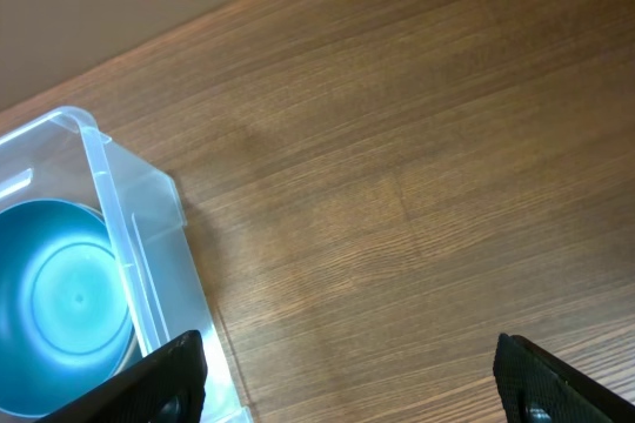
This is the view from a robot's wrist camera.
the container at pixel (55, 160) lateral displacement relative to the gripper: 288 millimetres left
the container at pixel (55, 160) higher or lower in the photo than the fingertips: higher
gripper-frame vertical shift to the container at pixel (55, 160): 33 millimetres down
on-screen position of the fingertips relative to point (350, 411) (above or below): above
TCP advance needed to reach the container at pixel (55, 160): 269 millimetres
